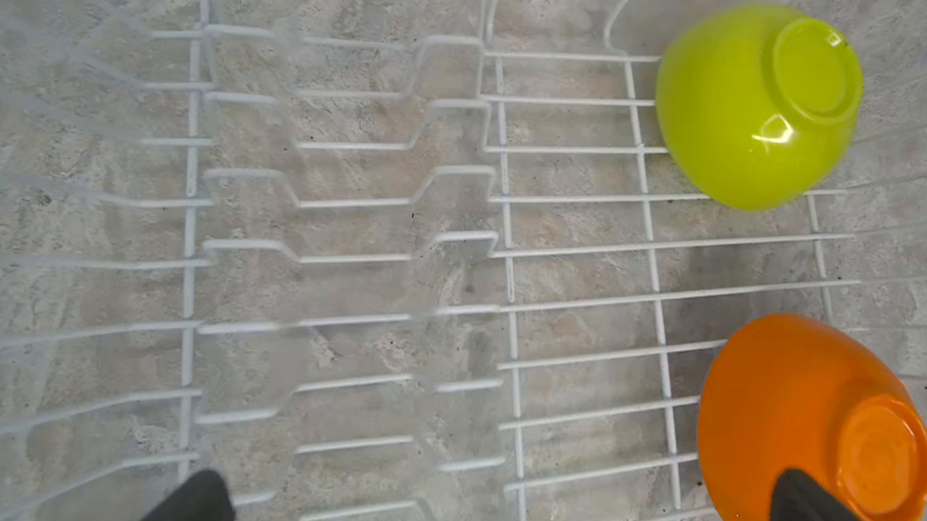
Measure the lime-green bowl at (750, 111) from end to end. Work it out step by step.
True size ~ 9.5 cm
Edge pixels: (707, 19), (817, 183)
Apparent size = sqrt((817 - 707)**2 + (183 - 19)**2) = 197 px
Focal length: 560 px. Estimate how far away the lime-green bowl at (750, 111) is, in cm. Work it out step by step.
Distance from the camera = focal length * true size / apparent size = 560 * 9.5 / 197 = 27.0 cm
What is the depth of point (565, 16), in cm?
34.9
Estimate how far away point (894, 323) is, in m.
0.38
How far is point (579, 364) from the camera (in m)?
0.31
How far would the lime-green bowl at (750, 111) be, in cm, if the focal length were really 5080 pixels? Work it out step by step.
Distance from the camera = focal length * true size / apparent size = 5080 * 9.5 / 197 = 245.0 cm
